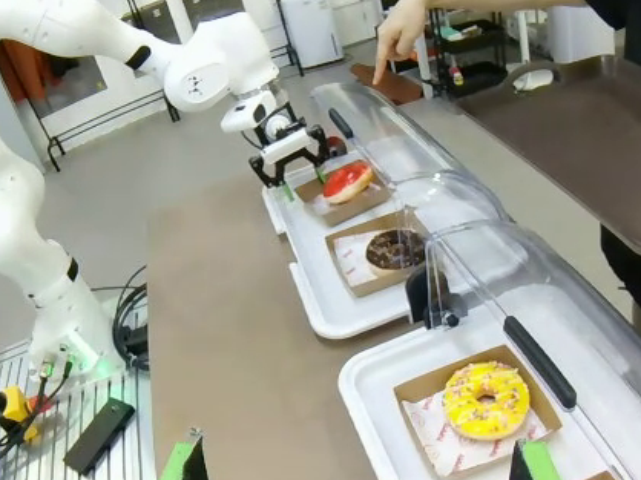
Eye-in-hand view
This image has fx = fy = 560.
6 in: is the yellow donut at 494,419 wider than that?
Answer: no
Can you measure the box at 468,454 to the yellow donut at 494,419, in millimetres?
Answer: 46 mm
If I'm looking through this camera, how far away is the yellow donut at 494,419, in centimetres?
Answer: 55.5 cm
